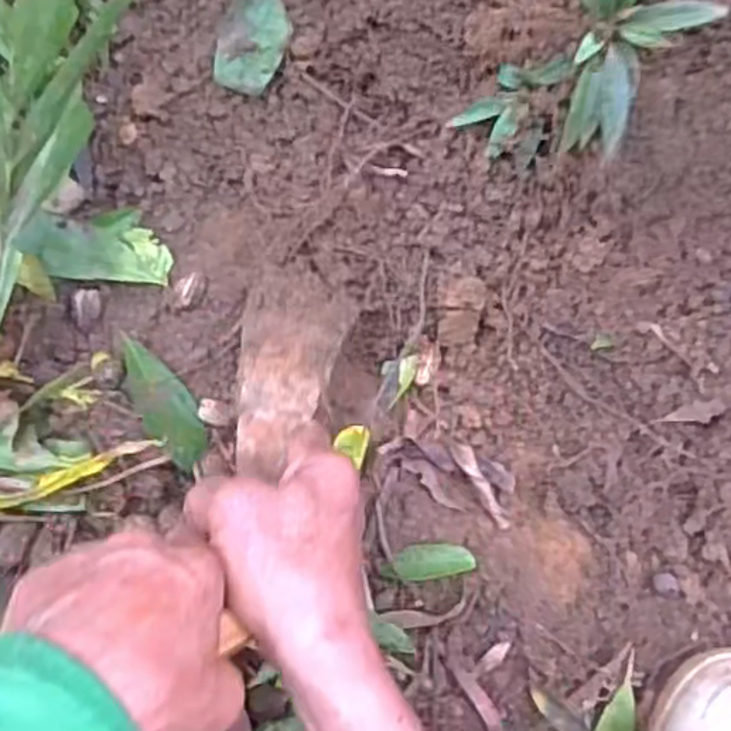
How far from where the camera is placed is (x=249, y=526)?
1.214 feet

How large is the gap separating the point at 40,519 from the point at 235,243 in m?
0.213

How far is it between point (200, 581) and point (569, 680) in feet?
0.887

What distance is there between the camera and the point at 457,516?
0.556m

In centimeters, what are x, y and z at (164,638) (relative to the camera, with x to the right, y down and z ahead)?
(-7.2, 9.8, 31.7)

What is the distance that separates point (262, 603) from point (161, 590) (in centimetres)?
4.5

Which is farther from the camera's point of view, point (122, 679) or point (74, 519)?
point (74, 519)

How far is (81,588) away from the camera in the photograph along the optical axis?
12.99 inches

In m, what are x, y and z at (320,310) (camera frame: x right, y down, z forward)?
(-0.027, -0.033, 0.542)

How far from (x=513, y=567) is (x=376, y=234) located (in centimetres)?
22.9

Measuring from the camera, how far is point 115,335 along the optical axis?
57.0 cm

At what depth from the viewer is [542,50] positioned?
19.11 inches

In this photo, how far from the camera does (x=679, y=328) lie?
0.512 metres

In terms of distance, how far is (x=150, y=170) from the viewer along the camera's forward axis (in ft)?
1.886

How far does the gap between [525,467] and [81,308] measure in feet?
0.987

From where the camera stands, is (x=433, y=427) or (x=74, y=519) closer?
(x=74, y=519)

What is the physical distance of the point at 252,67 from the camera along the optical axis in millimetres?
567

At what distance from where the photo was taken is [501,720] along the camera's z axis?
0.514 metres

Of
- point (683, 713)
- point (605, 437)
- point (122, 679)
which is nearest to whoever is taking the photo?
point (122, 679)

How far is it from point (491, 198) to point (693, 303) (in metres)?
0.132

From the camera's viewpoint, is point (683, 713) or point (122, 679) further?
point (683, 713)

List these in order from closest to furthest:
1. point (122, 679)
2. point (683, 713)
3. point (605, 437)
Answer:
point (122, 679)
point (683, 713)
point (605, 437)

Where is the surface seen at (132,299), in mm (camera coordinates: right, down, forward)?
(-149, -42, 574)
